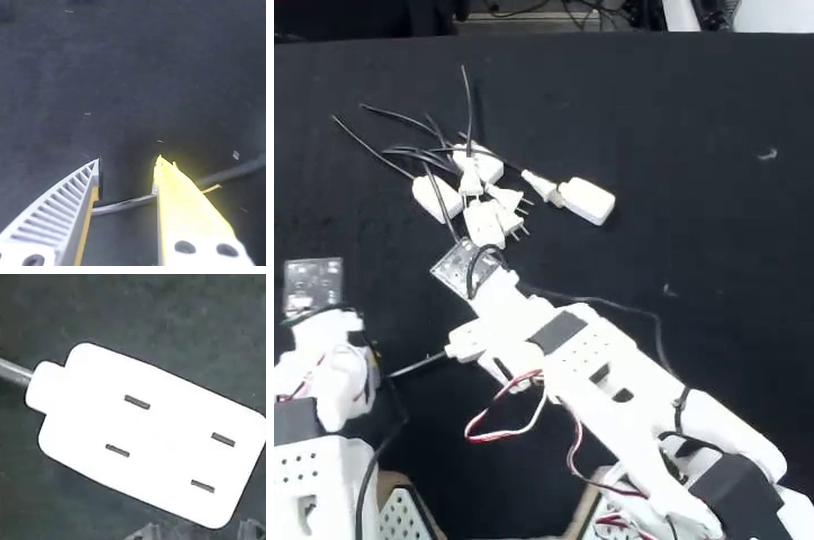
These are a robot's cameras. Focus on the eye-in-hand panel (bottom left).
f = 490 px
the white outlet block at column 150, row 447 longest dimension	59 millimeters
the white outlet block at column 150, row 447 width	32 millimeters
